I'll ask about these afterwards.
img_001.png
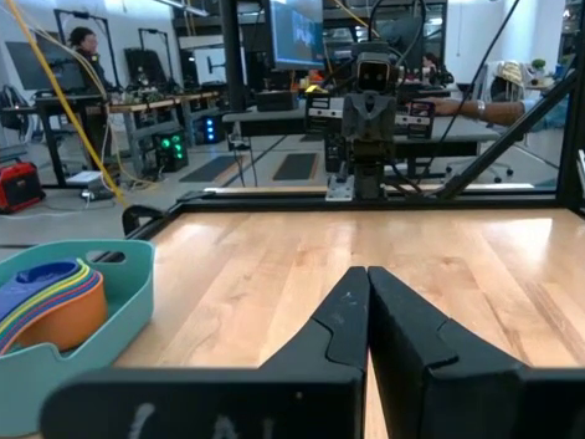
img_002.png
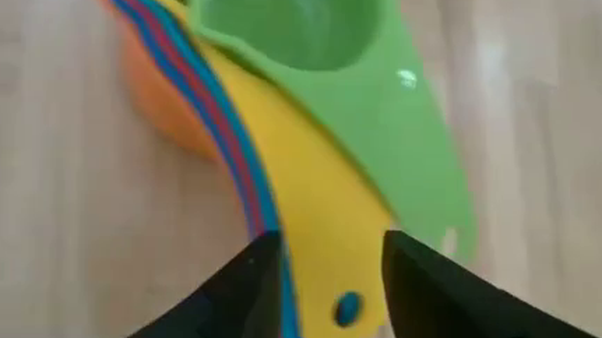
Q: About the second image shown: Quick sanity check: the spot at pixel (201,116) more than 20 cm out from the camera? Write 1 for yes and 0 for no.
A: 0
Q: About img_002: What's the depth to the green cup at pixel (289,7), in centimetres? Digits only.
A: 13.4
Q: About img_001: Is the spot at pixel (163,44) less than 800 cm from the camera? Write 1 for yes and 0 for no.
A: 1
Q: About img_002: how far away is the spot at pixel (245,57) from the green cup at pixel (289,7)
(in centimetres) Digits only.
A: 3.6
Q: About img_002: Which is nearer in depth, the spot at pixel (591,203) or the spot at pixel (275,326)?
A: spot at pixel (275,326)
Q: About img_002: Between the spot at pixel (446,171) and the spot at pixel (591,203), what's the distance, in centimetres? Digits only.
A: 17.5
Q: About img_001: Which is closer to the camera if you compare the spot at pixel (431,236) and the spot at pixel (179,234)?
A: spot at pixel (431,236)
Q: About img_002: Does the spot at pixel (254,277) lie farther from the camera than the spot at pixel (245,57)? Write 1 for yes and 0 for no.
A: 0
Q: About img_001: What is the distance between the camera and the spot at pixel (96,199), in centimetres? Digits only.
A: 404.3
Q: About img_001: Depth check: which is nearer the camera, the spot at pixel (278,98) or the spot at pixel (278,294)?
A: spot at pixel (278,294)
